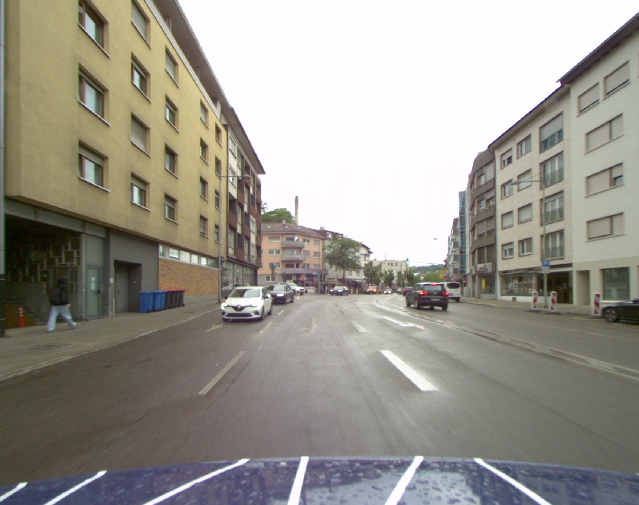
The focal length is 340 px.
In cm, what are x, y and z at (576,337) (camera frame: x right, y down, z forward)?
(796, 271, 1068)

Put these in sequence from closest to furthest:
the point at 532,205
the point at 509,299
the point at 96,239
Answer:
the point at 96,239
the point at 532,205
the point at 509,299

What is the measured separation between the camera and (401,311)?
64.3 feet

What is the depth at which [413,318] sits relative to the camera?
50.8 ft

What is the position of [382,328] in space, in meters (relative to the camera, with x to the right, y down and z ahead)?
(2.25, 2.83, 12.29)

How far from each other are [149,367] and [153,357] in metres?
1.09

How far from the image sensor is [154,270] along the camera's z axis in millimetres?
17874

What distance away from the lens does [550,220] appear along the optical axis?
2760cm

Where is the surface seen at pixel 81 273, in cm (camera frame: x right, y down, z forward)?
(-929, 84, 1269)

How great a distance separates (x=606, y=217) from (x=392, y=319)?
667 inches

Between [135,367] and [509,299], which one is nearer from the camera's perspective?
[135,367]

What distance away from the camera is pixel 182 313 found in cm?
1702

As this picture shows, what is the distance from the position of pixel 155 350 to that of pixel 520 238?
31.9 metres

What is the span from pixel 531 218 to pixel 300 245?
4591 centimetres

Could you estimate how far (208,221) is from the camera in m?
25.4

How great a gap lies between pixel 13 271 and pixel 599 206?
31.8m

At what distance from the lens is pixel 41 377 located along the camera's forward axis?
6.12 meters

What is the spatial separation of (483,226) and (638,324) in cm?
2531

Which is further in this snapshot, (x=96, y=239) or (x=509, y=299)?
(x=509, y=299)

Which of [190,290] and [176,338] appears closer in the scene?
[176,338]

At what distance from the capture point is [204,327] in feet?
41.6

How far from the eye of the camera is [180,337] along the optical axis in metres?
10.7

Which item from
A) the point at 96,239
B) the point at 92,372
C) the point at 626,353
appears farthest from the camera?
the point at 96,239
